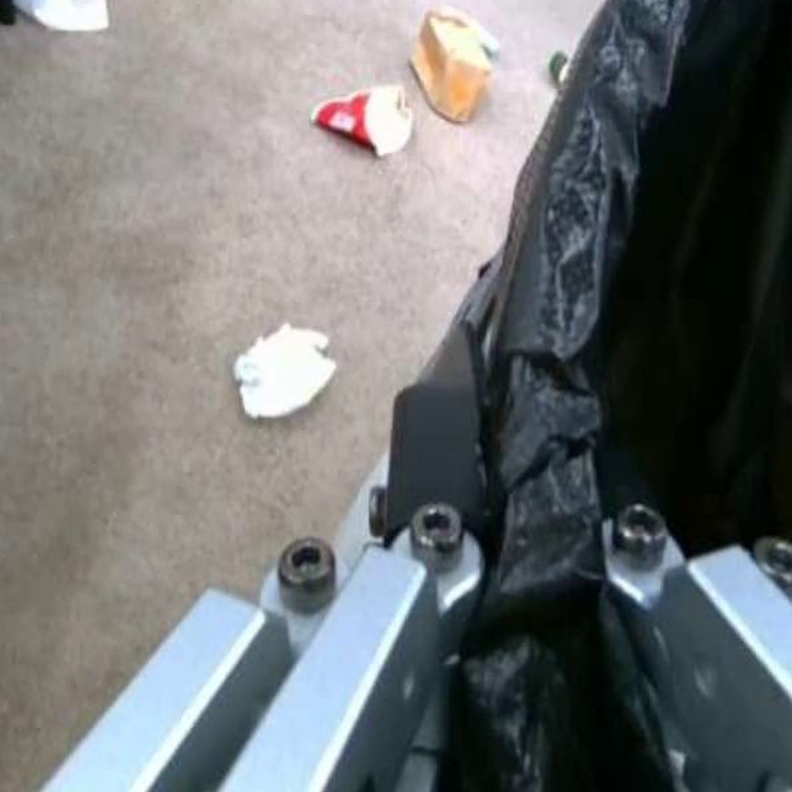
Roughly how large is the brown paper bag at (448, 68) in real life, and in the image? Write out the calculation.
Real span ~ 15.8 cm
Opposite edges: (435, 108), (464, 24)
Span in pixels = sqrt((464 - 435)**2 + (108 - 24)**2) = 89 px
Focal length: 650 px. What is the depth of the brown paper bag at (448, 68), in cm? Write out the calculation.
Depth = focal length * real span / span in pixels = 650 * 15.8 / 89 = 115.4 cm
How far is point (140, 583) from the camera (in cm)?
51.7
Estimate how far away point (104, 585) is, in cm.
50.8
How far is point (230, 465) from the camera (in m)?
0.604
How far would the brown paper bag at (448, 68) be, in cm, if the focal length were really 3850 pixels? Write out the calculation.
Depth = focal length * real span / span in pixels = 3850 * 15.8 / 89 = 683.5 cm
